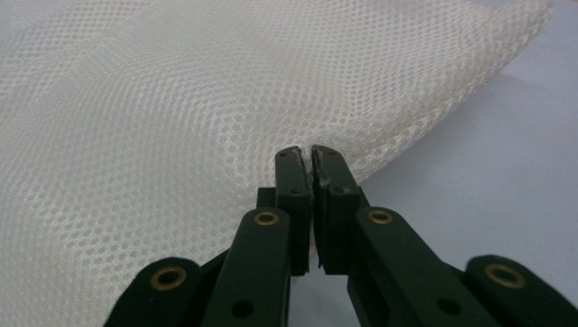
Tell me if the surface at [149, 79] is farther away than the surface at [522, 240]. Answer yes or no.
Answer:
Yes
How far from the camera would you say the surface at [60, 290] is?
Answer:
Depth: 100 millimeters.
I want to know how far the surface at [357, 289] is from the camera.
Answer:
I'd estimate 73 millimeters.
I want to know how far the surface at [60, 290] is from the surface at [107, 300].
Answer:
About 19 millimeters, straight-line.
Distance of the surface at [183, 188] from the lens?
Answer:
The depth is 110 millimeters.
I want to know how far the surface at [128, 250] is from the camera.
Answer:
Its depth is about 100 millimeters.
